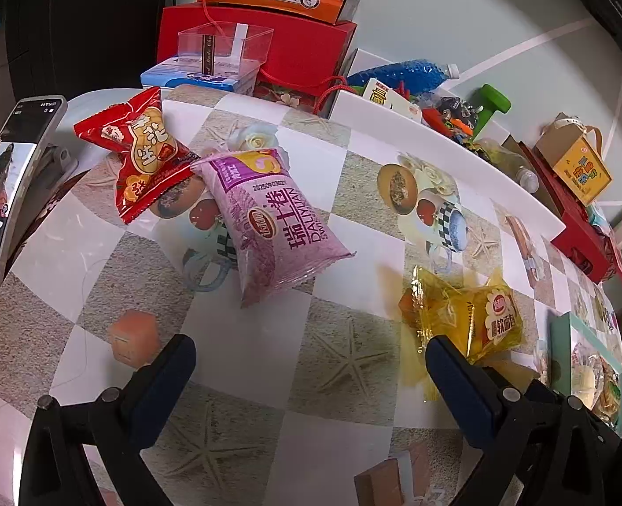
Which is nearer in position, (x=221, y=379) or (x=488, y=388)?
(x=488, y=388)

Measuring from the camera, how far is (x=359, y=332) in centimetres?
15.0

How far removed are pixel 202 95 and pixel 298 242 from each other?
186 mm

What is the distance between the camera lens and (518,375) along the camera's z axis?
0.139 meters

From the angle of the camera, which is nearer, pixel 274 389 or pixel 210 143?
pixel 274 389

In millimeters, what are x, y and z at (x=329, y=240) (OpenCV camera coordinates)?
(10, -7, 143)

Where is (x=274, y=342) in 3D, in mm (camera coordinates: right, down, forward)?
(-19, 46, 134)

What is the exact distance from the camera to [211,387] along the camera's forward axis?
11.2cm

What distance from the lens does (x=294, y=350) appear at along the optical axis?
134 millimetres

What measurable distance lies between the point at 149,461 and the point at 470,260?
0.269m

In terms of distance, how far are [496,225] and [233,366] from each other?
281 millimetres

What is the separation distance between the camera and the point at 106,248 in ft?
0.426

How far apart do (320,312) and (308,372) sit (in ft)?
0.114

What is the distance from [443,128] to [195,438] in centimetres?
48.6

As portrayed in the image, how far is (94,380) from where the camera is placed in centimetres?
9.2

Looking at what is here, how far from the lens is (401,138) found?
0.884 ft

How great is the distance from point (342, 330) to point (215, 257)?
83 millimetres

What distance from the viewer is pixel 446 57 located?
1.300 feet

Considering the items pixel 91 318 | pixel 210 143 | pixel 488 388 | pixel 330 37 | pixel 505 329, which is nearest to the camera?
pixel 488 388

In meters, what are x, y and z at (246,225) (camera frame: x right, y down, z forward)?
(-0.032, -0.014, 0.130)

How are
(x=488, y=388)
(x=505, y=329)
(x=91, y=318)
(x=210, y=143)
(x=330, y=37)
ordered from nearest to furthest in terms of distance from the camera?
1. (x=488, y=388)
2. (x=91, y=318)
3. (x=505, y=329)
4. (x=210, y=143)
5. (x=330, y=37)

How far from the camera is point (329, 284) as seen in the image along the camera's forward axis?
0.531 feet
